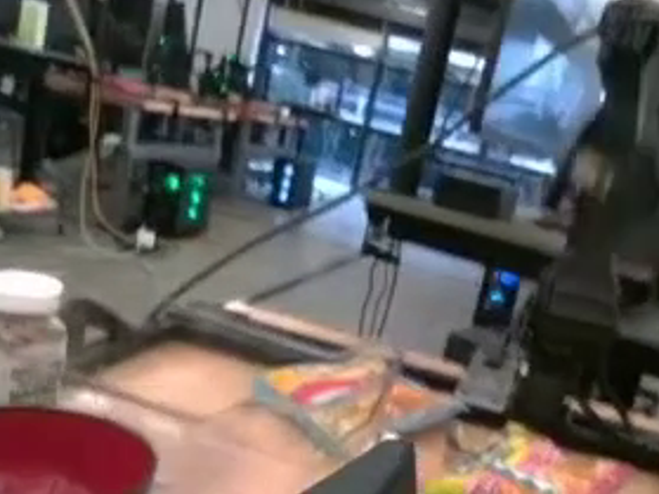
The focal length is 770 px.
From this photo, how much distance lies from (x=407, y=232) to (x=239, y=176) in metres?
4.47

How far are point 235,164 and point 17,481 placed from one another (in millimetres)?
5214

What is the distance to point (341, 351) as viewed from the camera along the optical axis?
80.5 cm

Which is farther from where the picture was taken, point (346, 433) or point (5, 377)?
point (346, 433)

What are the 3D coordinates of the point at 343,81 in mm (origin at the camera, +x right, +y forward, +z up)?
(127, 5316, 1086)

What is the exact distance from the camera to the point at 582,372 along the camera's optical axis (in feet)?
2.34

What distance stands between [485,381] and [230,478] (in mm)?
321

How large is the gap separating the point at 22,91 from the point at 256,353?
13.056ft

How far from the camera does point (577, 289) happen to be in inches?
26.79

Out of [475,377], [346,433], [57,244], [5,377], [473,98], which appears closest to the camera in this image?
[5,377]

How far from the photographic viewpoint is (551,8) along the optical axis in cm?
113.1

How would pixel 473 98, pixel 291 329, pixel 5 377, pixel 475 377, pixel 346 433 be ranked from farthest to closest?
pixel 473 98 > pixel 291 329 > pixel 475 377 > pixel 346 433 > pixel 5 377

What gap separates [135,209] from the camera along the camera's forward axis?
4.73 m

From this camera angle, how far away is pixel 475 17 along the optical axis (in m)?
1.20

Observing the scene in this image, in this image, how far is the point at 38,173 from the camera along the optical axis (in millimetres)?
4455

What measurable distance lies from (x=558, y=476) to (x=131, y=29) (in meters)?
4.56

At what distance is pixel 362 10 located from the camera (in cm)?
532.8

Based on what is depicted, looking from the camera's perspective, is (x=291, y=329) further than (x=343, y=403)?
Yes

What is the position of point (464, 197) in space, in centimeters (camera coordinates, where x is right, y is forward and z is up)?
(20.8, 117.5, 7.6)

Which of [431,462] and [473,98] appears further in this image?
[473,98]

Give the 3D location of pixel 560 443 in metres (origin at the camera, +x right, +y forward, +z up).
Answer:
(0.217, 0.688, -0.185)

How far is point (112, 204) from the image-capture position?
4639mm

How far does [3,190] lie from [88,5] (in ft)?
3.42
